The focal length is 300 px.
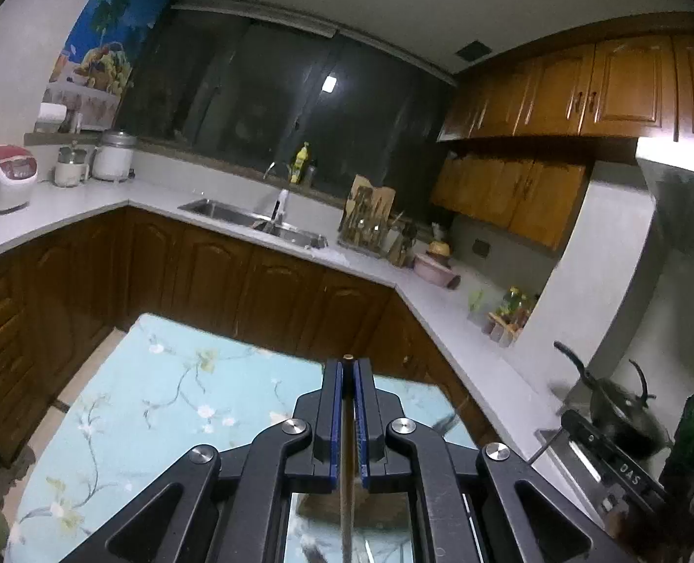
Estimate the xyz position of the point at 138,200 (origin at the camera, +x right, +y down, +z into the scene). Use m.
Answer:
(-1.037, -0.413, 1.208)

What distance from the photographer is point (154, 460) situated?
302 millimetres

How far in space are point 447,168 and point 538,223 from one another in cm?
103.0

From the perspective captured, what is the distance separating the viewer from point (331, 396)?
0.091 meters

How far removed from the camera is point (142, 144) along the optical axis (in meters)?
1.554

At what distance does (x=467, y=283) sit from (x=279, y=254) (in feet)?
3.915

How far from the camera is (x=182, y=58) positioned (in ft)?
4.881

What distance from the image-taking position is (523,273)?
1421mm

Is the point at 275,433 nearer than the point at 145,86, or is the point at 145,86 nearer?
the point at 275,433

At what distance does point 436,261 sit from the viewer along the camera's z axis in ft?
6.211

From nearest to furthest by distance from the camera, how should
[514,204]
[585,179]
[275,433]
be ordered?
[275,433] < [585,179] < [514,204]

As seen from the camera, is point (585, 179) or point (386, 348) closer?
point (585, 179)

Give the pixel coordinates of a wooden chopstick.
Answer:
(347,494)

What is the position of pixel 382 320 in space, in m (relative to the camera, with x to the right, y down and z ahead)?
(0.187, 0.205, 1.594)

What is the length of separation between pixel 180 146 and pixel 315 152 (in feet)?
3.134

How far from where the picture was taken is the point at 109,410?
32.9cm

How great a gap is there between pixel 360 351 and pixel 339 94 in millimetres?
1702

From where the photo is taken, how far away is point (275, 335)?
1.548 meters
